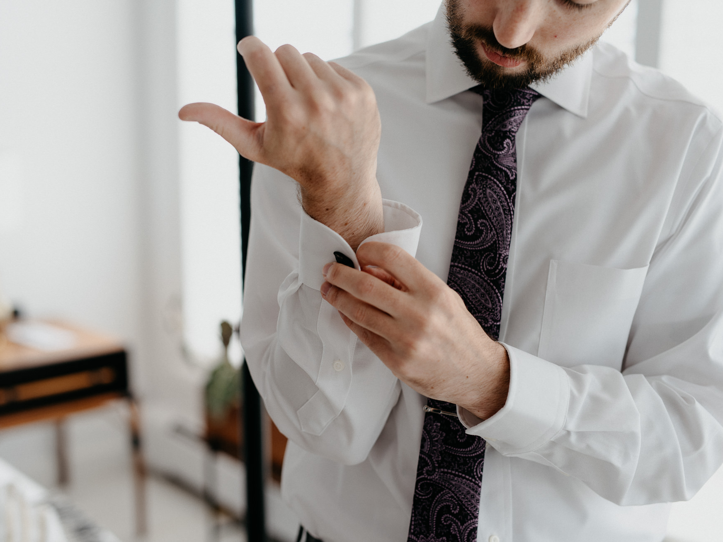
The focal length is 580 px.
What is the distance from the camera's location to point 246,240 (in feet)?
2.88

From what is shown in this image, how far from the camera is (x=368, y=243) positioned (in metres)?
0.50

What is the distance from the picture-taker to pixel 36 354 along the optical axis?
7.05 ft

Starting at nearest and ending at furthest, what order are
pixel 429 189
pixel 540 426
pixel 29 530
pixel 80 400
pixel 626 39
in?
pixel 540 426 → pixel 429 189 → pixel 29 530 → pixel 626 39 → pixel 80 400

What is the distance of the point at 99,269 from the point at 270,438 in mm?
1192

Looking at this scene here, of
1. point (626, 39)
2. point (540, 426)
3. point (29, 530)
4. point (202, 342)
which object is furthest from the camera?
point (202, 342)

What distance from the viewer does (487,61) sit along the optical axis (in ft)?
2.14

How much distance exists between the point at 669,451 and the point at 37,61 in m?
2.62

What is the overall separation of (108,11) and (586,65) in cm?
244

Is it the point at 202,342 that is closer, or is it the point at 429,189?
the point at 429,189

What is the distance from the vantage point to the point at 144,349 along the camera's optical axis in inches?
113

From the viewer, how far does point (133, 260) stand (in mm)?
2790

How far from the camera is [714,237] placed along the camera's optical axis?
0.65m

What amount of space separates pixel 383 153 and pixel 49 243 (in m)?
2.25

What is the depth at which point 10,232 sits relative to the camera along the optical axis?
7.83 ft

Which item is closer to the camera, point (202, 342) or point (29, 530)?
point (29, 530)

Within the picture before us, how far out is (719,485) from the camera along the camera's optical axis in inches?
48.0

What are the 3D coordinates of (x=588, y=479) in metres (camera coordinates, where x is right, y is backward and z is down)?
(0.24, -0.62, 0.22)

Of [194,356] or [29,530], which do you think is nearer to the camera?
[29,530]

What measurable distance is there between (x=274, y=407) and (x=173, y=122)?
2.26 meters

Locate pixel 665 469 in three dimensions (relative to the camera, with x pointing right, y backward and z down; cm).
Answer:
(32, -63, 21)

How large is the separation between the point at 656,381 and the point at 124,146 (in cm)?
259

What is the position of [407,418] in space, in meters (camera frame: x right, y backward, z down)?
(0.05, -0.69, 0.18)
